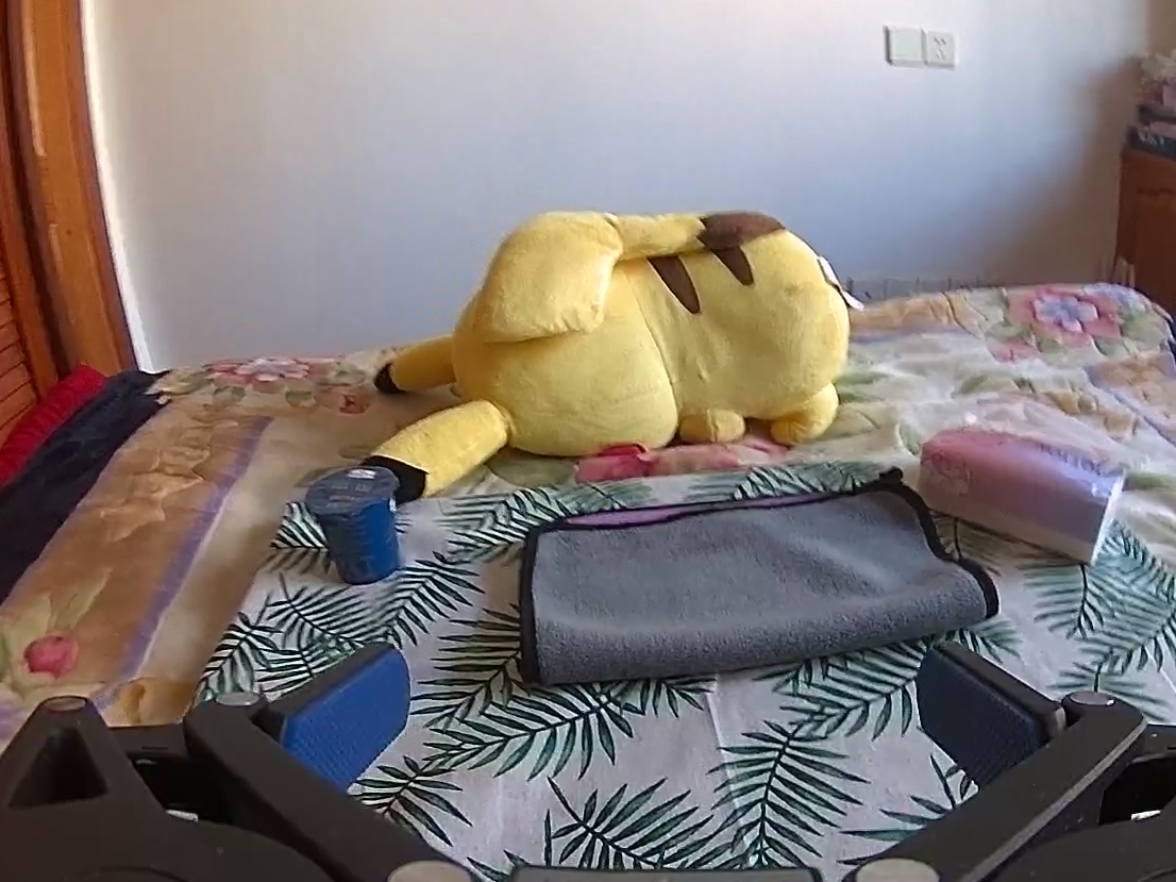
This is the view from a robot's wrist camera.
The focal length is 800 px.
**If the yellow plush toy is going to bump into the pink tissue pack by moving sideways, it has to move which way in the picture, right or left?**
right

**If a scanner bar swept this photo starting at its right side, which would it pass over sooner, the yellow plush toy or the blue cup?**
the yellow plush toy

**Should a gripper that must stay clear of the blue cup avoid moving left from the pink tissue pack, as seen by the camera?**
yes

